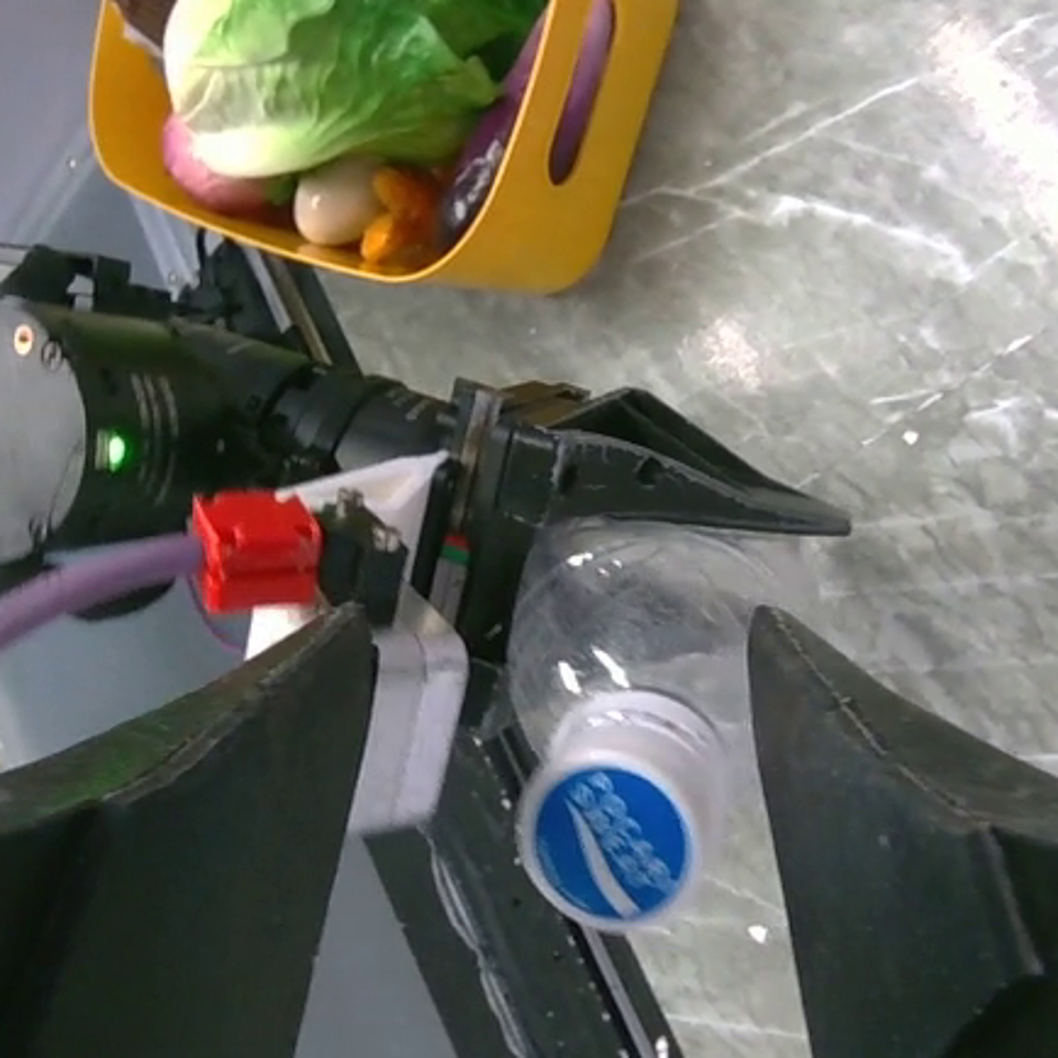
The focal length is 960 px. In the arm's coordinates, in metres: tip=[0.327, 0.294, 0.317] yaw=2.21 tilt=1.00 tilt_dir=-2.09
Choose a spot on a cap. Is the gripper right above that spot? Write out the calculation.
Cap: at (625, 791)
Going straight down, the gripper lands at: (963, 558)
Gap right in the image ≈ 0.012 m, ignoring height (the point only appears left of the landing spot because of the viewpoint)
Gap up in the image ≈ -0.023 m
Image right, in the arm's axes = (cos(yaw), sin(yaw)) = (cos(2.21), sin(2.21)) = (-0.597, 0.803)
Image up, in the arm's axes = (-sin(yaw), cos(yaw)) = (-0.803, -0.597)
Move = gap right × image right + gap up × image up = 0.012 × (-0.597, 0.803) + (-0.023) × (-0.803, -0.597) = (0.011, 0.023) m
New position = tip + move = (0.327, 0.294) + (0.011, 0.023) = (0.338, 0.317) m
Distance to move = √(0.011² + 0.023²) = 0.025 m
Lined up (within 0.02 m)? 0.025 ≥ 0.02, so no
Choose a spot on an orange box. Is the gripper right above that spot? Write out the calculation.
Orange box: at (537, 235)
Going straight down, the gripper lands at: (963, 558)
Gap right in the image ≈ -0.165 m
Gap up in the image ≈ 0.144 m
Image right, in the arm's axes = (cos(yaw), sin(yaw)) = (cos(2.21), sin(2.21)) = (-0.597, 0.803)
Image up, in the arm's axes = (-sin(yaw), cos(yaw)) = (-0.803, -0.597)
Move = gap right × image right + gap up × image up = -0.165 × (-0.597, 0.803) + 0.144 × (-0.803, -0.597) = (-0.017, -0.218) m
New position = tip + move = (0.327, 0.294) + (-0.017, -0.218) = (0.310, 0.076) m
Distance to move = √((-0.017)² + (-0.218)²) = 0.219 m
Lined up (within 0.02 m)? 0.219 ≥ 0.02, so no
